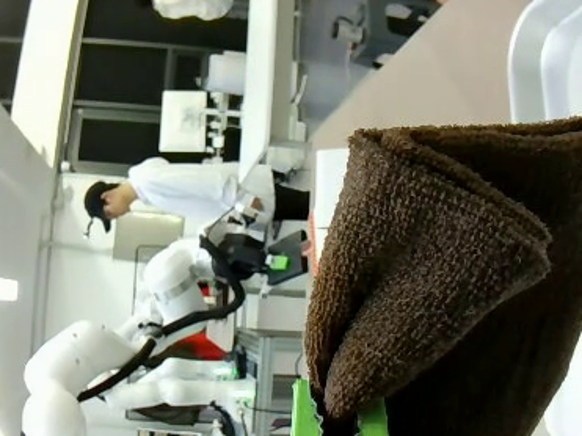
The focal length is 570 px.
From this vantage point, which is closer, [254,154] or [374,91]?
[374,91]

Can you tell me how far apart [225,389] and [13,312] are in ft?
9.799

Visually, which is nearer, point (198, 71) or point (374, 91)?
point (374, 91)

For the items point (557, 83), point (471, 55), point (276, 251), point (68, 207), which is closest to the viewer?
point (557, 83)

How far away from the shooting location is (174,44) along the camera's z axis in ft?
18.578

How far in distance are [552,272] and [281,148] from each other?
187.5cm

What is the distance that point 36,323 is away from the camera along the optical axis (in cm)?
515.2

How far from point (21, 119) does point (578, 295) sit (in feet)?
18.298

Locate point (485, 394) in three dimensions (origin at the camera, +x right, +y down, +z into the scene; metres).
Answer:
(0.054, 0.047, 0.146)

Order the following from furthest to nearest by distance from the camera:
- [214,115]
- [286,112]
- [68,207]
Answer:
1. [68,207]
2. [214,115]
3. [286,112]

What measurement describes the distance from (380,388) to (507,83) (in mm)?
442

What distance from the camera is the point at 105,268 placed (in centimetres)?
557.2

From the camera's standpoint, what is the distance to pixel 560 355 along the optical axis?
0.148 metres

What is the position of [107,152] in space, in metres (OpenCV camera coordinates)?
(-1.867, -0.683, 5.637)

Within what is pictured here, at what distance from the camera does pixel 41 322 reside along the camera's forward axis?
5.255m

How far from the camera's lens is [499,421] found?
0.148 m

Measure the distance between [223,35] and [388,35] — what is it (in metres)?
3.860

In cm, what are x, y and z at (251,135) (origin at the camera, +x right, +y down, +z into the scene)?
(-13.9, -30.0, 206.2)

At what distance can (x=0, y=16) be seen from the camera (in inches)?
190.27

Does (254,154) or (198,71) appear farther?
(198,71)

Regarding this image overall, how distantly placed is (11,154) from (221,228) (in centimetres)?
390.8

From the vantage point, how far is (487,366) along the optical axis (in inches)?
5.67

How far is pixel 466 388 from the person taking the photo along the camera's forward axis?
0.145 meters
